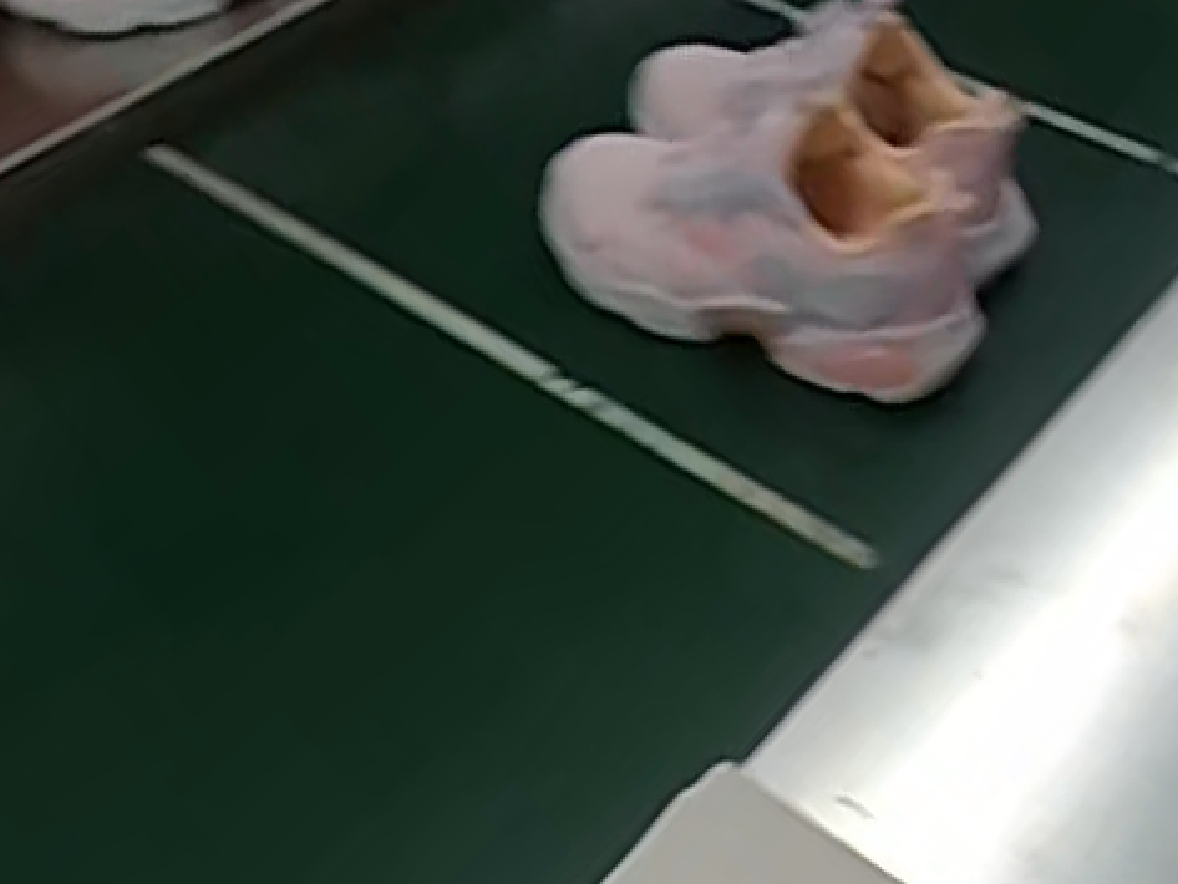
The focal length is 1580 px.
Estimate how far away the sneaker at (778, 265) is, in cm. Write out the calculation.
Opposite edges: (542, 178), (984, 322)
Real size across the line of sight: about 20.9 cm
Size in pixels = sqrt((984 - 542)^2 + (322 - 178)^2) = 465 px
Depth = focal length * real size / size in pixels = 1580 * 20.9 / 465 = 71.0 cm
